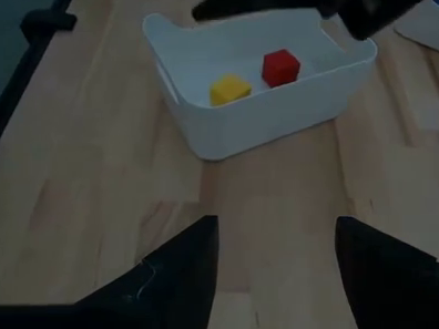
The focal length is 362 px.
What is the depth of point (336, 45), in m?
0.383
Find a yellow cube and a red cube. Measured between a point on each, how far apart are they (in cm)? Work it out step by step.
Yellow cube: at (229, 89), depth ~ 34.3 cm
Red cube: at (278, 66), depth ~ 38.4 cm
Difference across the image ~ 6.1 cm
Depth difference = 38.4 - 34.3 = 4.1 cm
Straight-line distance = sqrt(difference across the image**2 + depth difference**2) = sqrt(6.1**2 + 4.1**2) = 7.3 cm
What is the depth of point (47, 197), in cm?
31.2
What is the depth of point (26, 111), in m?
0.365
